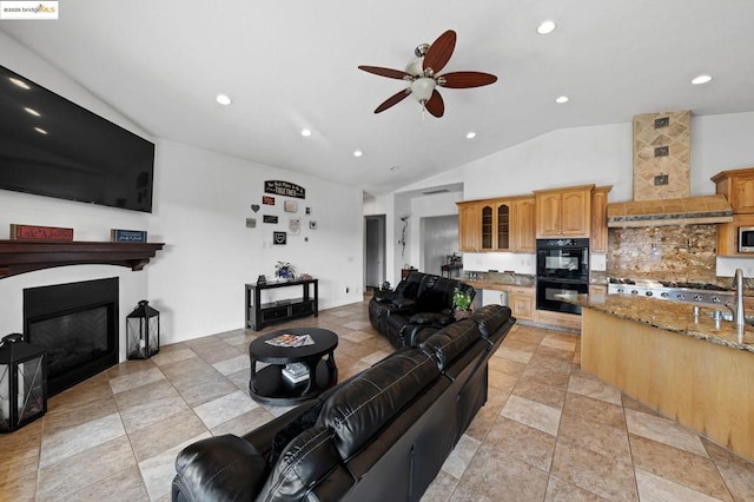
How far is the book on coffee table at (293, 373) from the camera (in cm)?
271.7
